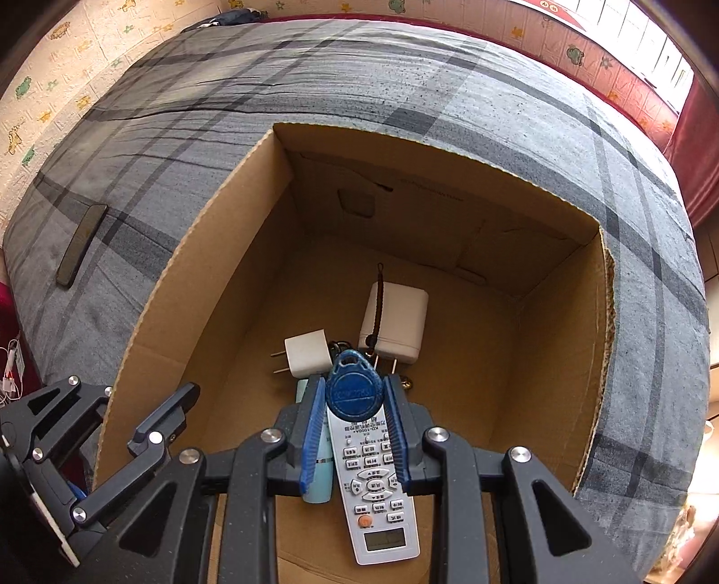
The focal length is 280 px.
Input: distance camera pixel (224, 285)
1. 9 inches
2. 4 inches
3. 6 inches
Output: 3
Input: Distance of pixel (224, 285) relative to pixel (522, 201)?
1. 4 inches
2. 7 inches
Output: 2
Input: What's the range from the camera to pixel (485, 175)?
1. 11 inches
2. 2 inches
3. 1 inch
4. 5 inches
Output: 4
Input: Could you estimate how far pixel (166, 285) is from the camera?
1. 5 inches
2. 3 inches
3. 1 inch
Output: 1
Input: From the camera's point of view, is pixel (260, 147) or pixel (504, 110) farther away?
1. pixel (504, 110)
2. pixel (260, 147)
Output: 1
